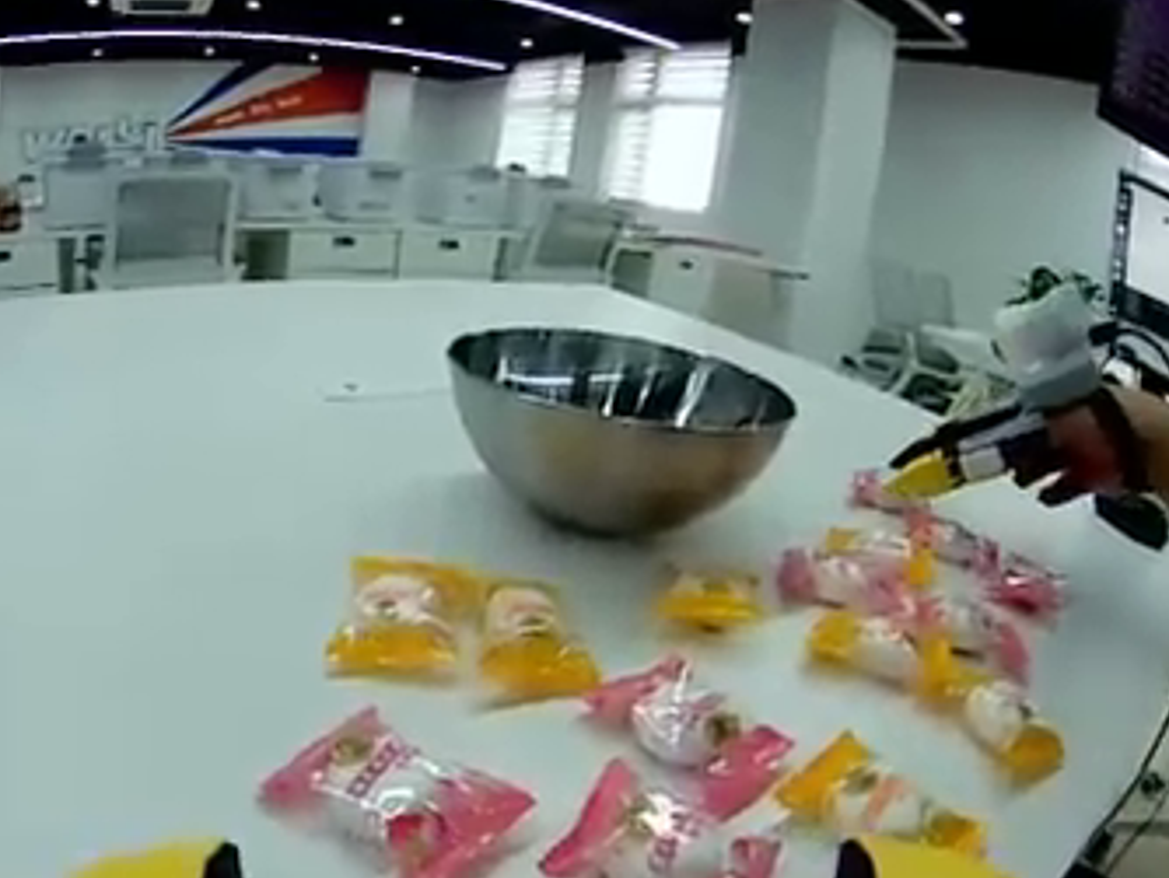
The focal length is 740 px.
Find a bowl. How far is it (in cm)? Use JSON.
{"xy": [614, 432], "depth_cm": 32.9}
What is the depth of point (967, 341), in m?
2.112
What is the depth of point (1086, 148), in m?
3.345
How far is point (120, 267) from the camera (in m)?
1.983
